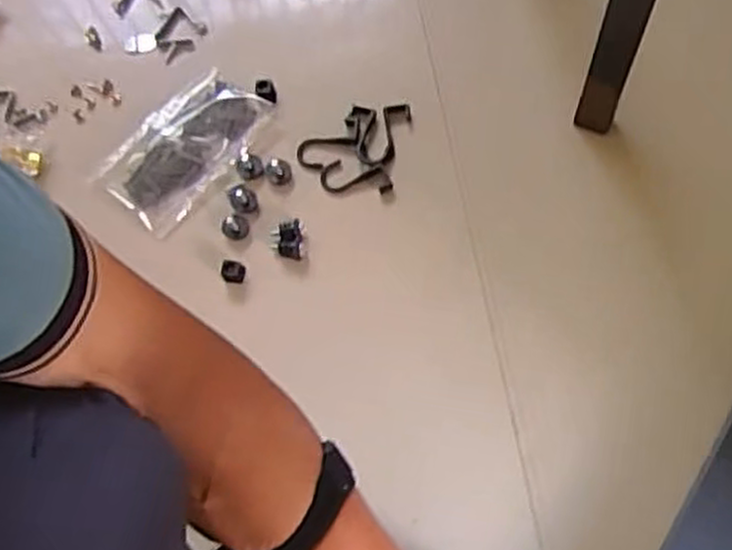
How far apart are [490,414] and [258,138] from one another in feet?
0.958

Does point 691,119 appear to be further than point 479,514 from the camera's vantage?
Yes

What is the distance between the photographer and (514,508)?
505mm

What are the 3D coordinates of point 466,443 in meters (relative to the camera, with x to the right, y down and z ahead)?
(0.074, 0.125, 0.536)

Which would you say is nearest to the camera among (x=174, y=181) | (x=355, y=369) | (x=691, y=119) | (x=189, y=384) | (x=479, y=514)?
(x=189, y=384)

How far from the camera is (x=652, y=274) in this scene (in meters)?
0.661

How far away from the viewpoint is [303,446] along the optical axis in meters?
0.376

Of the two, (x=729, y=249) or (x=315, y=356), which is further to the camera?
(x=729, y=249)

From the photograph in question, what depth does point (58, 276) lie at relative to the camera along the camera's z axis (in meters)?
0.297

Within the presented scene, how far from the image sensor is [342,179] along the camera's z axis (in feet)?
2.017

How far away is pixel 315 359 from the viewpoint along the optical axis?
0.570 meters

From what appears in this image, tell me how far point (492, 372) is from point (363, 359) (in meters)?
0.099

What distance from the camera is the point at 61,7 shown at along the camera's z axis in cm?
70.9

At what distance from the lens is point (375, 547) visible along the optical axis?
0.385 metres

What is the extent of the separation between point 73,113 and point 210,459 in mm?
422

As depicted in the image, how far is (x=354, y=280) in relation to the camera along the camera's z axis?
592 mm

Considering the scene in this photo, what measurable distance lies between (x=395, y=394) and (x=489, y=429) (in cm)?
7.6

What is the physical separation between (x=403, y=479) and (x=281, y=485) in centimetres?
18.4

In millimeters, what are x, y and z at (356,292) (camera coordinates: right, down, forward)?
(-7, 14, 589)

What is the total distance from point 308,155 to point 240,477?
1.094 ft

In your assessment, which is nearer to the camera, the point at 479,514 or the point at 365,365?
the point at 479,514

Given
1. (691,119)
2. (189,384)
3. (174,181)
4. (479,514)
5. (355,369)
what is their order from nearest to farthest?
1. (189,384)
2. (479,514)
3. (355,369)
4. (174,181)
5. (691,119)

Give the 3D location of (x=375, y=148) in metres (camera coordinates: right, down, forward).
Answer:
(0.009, -0.102, 0.613)
